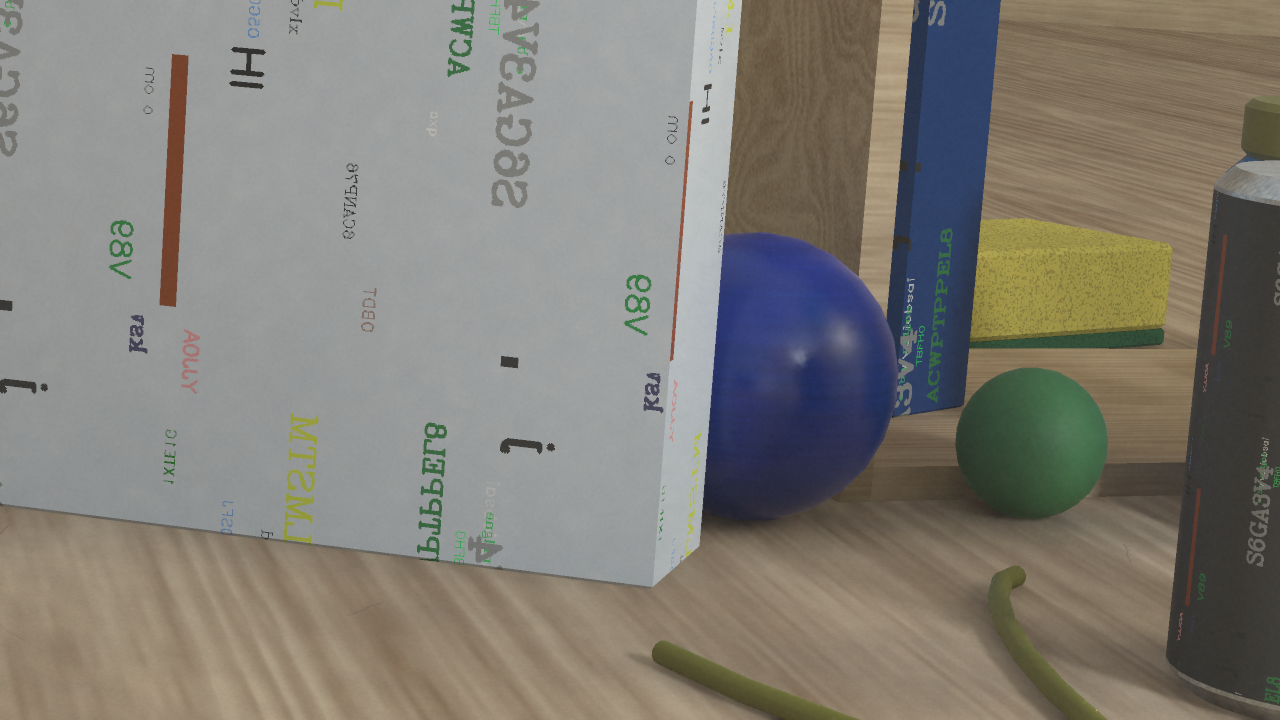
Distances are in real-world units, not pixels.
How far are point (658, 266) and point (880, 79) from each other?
0.442 feet

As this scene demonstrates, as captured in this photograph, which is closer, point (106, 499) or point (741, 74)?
point (106, 499)

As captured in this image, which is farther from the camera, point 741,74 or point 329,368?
point 741,74

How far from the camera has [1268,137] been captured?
80.0 centimetres

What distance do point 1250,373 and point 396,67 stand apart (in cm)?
20.7

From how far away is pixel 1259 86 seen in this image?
2900mm

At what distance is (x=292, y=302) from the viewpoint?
0.725 m

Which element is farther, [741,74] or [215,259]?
[741,74]

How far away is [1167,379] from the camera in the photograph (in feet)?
3.356

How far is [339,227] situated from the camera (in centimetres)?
72.0

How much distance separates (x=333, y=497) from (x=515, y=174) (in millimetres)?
88

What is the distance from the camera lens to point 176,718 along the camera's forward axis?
583 mm

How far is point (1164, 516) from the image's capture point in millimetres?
843

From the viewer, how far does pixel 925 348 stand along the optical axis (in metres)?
0.917

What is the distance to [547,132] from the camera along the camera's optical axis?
70.5cm

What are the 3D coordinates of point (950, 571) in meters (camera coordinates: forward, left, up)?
(0.756, -0.075, -0.051)

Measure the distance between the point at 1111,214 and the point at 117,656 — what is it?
1077 mm

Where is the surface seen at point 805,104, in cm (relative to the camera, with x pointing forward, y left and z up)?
(84.7, -4.5, 6.9)

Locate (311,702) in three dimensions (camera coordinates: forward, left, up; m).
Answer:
(0.600, 0.063, -0.066)

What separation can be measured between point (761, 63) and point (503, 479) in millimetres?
199

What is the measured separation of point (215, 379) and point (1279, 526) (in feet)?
0.825
